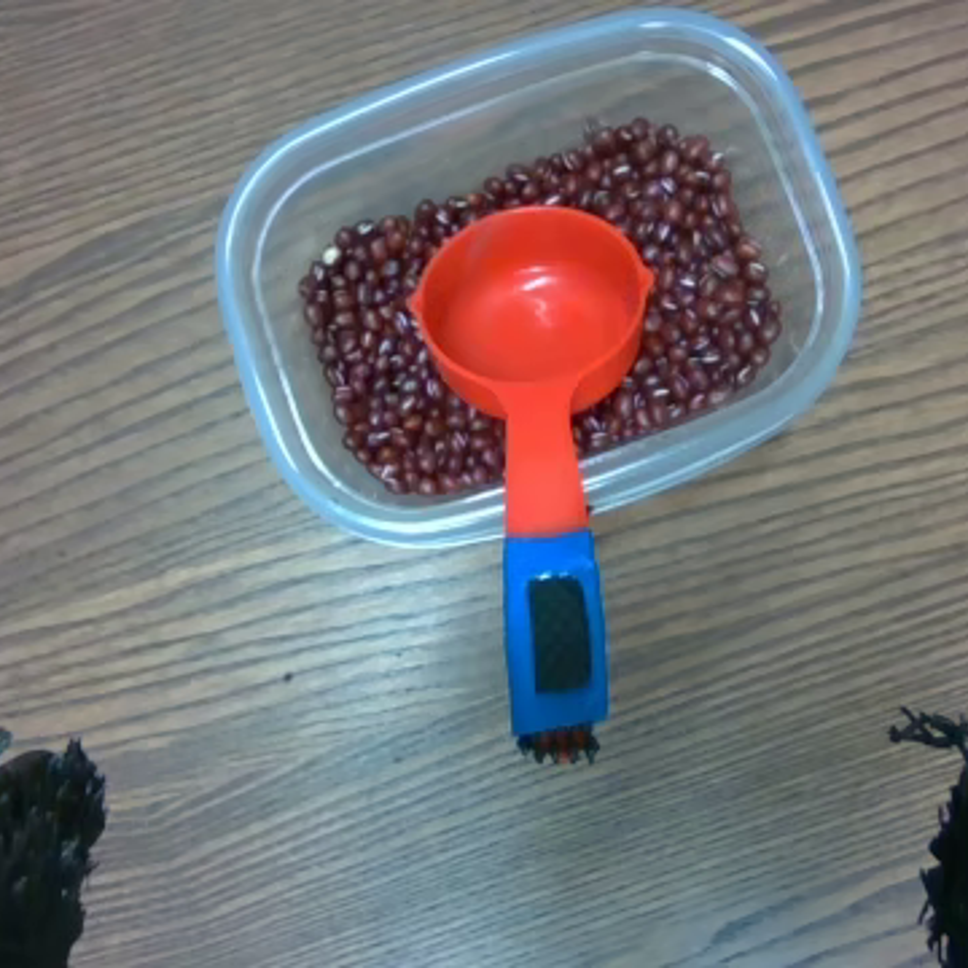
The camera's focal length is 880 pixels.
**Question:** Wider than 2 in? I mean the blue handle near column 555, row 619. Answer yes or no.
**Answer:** no

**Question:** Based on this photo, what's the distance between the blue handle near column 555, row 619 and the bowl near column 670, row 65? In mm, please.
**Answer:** They're about 151 mm apart.

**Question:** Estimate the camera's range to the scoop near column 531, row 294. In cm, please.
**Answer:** Maybe 26.7 cm.

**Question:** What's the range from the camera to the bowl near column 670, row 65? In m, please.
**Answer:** Looks like 0.234 m.

